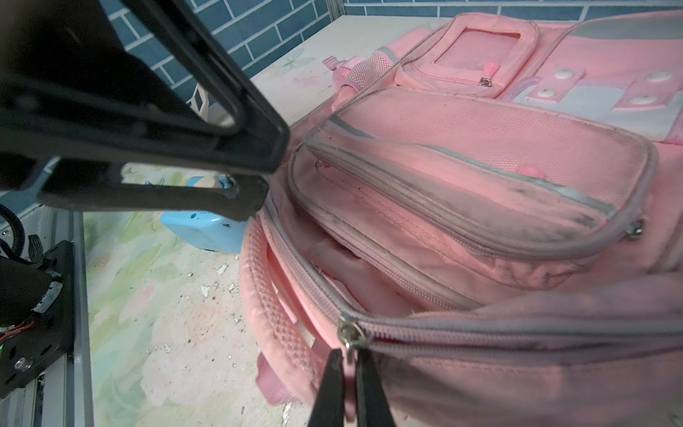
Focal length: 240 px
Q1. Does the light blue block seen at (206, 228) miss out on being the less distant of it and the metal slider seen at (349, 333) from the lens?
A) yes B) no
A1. A

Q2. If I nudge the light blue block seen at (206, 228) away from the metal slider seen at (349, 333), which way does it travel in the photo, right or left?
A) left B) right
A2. A

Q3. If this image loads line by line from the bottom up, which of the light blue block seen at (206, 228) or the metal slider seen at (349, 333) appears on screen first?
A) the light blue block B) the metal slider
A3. B

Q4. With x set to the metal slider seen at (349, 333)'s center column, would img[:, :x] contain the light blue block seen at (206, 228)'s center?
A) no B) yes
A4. B

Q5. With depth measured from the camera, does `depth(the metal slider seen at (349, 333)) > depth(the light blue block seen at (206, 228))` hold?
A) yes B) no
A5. B

